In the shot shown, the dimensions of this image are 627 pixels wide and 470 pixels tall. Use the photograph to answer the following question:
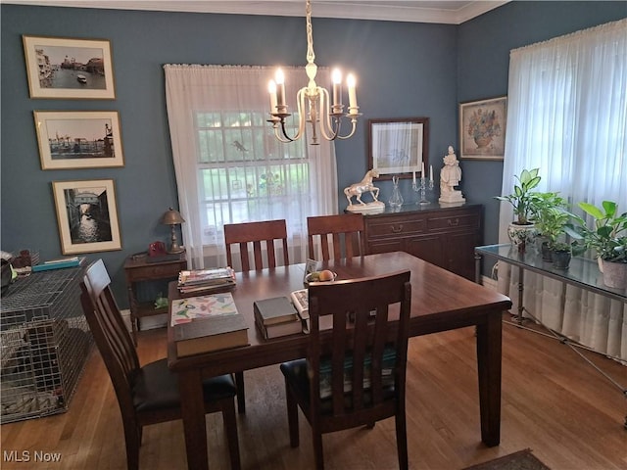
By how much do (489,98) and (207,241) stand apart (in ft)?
9.21

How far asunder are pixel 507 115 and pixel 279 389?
2802 millimetres

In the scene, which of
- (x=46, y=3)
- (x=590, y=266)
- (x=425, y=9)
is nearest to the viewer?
(x=590, y=266)

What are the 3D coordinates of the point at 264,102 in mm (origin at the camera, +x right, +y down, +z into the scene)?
(-420, -1126, 3551)

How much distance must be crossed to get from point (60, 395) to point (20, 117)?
2.07 meters

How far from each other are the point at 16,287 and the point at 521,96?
3865mm

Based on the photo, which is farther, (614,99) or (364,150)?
(364,150)

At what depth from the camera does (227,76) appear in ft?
11.3

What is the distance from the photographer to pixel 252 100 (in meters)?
3.52

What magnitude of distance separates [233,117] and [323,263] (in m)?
1.71

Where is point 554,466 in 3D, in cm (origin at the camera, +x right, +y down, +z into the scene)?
(108, 104, 187)

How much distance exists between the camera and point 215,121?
11.4 feet

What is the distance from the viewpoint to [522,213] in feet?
9.80

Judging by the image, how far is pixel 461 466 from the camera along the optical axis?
190cm

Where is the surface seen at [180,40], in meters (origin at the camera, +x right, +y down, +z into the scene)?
(-1.06, -1.56, 3.35)

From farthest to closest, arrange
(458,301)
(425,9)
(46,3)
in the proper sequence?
(425,9) → (46,3) → (458,301)

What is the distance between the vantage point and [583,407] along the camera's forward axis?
7.43 feet

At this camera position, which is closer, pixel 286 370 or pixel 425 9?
pixel 286 370

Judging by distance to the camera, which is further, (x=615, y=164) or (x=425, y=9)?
(x=425, y=9)

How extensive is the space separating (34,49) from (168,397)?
112 inches

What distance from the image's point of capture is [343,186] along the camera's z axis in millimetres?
3990

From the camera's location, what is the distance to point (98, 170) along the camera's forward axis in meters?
3.36

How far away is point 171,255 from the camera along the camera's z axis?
11.3 feet
